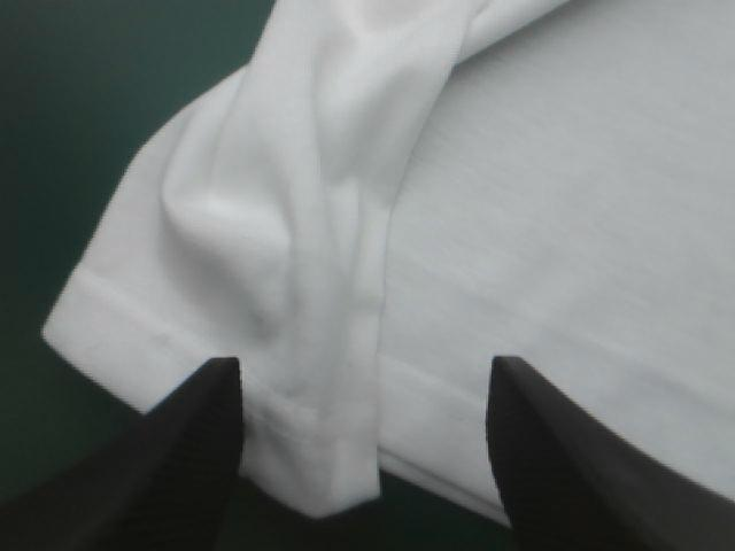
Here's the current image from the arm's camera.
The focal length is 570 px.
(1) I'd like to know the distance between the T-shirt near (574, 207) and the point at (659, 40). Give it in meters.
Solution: Approximately 0.054 m.
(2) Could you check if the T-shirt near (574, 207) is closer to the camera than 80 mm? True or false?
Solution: False.
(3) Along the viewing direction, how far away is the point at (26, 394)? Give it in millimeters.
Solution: The point at (26, 394) sits about 151 mm away.
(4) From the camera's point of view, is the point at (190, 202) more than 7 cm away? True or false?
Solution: True.
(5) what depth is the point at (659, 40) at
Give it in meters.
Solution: It's 0.157 m away.
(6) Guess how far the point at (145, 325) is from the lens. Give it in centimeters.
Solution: About 14.4 cm.
